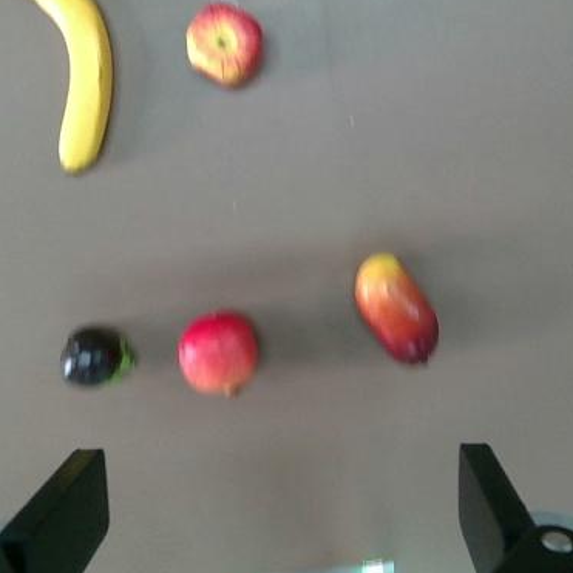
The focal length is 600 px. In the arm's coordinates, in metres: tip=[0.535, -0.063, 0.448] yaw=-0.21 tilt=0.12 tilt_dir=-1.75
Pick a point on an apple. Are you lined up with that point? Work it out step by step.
Apple: pixel (224, 42)
Going straight down, the gripper lands at: (312, 200)
Offset right in the picture ≈ -0.074 m
Offset up in the picture ≈ 0.152 m
Picture right, in the arm's axes = (cos(yaw), sin(yaw)) = (cos(-0.21), sin(-0.21)) = (0.978, -0.208)
Picture up, in the arm's axes = (-sin(yaw), cos(yaw)) = (0.208, 0.978)
Move = offset right * picture right + offset up * picture up = -0.074 * (0.978, -0.208) + 0.152 * (0.208, 0.978) = (-0.041, 0.164) m
Goal = tip + move = (0.535, -0.063) + (-0.041, 0.164) = (0.494, 0.101) m
Distance to move = sqrt((-0.041)^2 + 0.164^2) = 0.169 m
Lined up (within 0.02 m)? 0.169 >= 0.02, so no
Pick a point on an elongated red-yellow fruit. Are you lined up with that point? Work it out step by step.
Elongated red-yellow fruit: pixel (393, 305)
Going straight down, the gripper lands at: (312, 200)
Offset right in the picture ≈ 0.078 m
Offset up in the picture ≈ -0.097 m
Picture right, in the arm's axes = (cos(yaw), sin(yaw)) = (cos(-0.21), sin(-0.21)) = (0.978, -0.208)
Picture up, in the arm's axes = (-sin(yaw), cos(yaw)) = (0.208, 0.978)
Move = offset right * picture right + offset up * picture up = 0.078 * (0.978, -0.208) + (-0.097) * (0.208, 0.978) = (0.056, -0.111) m
Goal = tip + move = (0.535, -0.063) + (0.056, -0.111) = (0.591, -0.174) m
Distance to move = sqrt(0.056^2 + (-0.111)^2) = 0.124 m
Lined up (within 0.02 m)? 0.124 >= 0.02, so no
